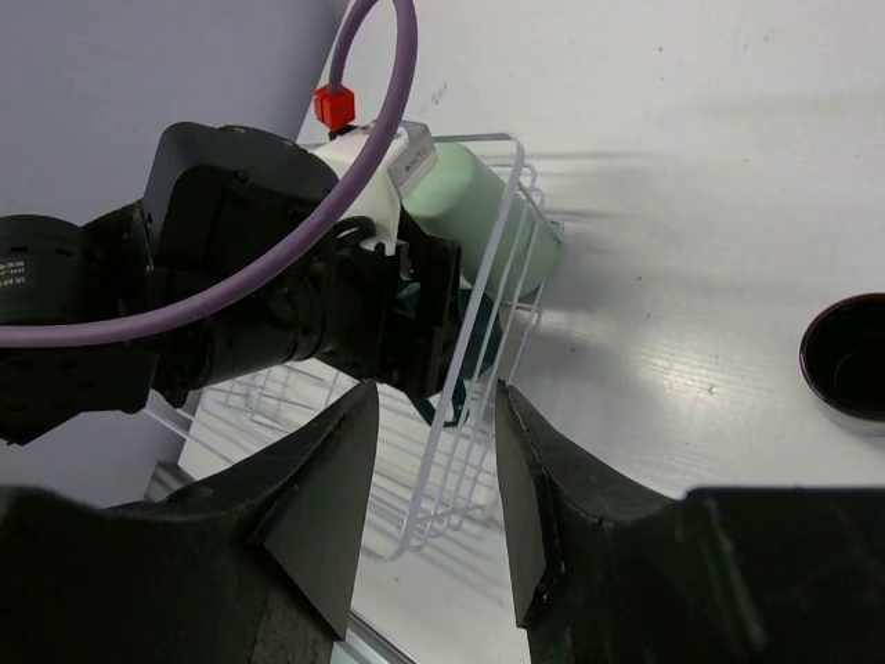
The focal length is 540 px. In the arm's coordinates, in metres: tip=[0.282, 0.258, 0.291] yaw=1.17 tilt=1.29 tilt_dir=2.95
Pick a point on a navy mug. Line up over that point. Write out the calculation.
Navy mug: pixel (846, 357)
Going straight down, the gripper lands at: (694, 473)
Offset right in the image ≈ 0.098 m
Offset up in the image ≈ 0.060 m
Image right, in the arm's axes = (cos(yaw), sin(yaw)) = (cos(1.17), sin(1.17)) = (0.390, 0.921)
Image up, in the arm's axes = (-sin(yaw), cos(yaw)) = (-0.921, 0.390)
Move = offset right × image right + offset up × image up = 0.098 × (0.390, 0.921) + 0.060 × (-0.921, 0.390) = (-0.017, 0.114) m
Goal = tip + move = (0.282, 0.258) + (-0.017, 0.114) = (0.265, 0.372) m
Distance to move = √((-0.017)² + 0.114²) = 0.115 m
Lined up already (within 0.02 m)? 0.115 ≥ 0.02, so no
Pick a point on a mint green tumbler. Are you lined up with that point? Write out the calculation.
Mint green tumbler: pixel (488, 222)
Going straight down, the gripper lands at: (694, 473)
Offset right in the image ≈ -0.086 m
Offset up in the image ≈ 0.168 m
Image right, in the arm's axes = (cos(yaw), sin(yaw)) = (cos(1.17), sin(1.17)) = (0.390, 0.921)
Image up, in the arm's axes = (-sin(yaw), cos(yaw)) = (-0.921, 0.390)
Move = offset right × image right + offset up × image up = -0.086 × (0.390, 0.921) + 0.168 × (-0.921, 0.390) = (-0.188, -0.014) m
Goal = tip + move = (0.282, 0.258) + (-0.188, -0.014) = (0.094, 0.244) m
Distance to move = √((-0.188)² + (-0.014)²) = 0.189 m
Lined up (within 0.02 m)? 0.189 ≥ 0.02, so no
